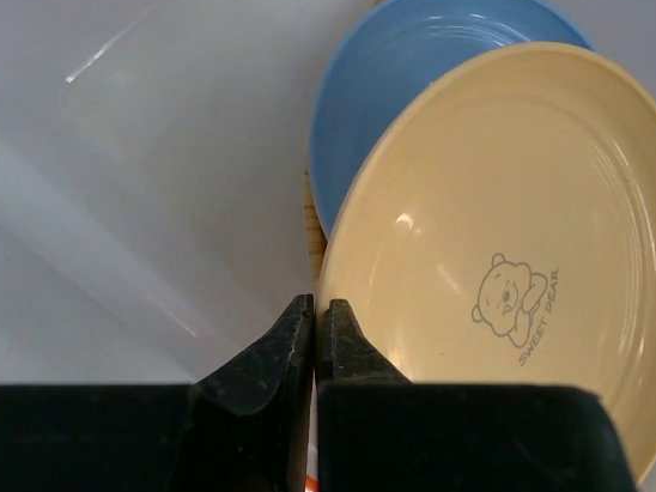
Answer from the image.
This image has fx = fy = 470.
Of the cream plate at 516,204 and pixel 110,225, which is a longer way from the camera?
pixel 110,225
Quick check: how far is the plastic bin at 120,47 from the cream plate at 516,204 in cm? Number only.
22.1
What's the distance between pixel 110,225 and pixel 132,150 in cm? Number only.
4.3
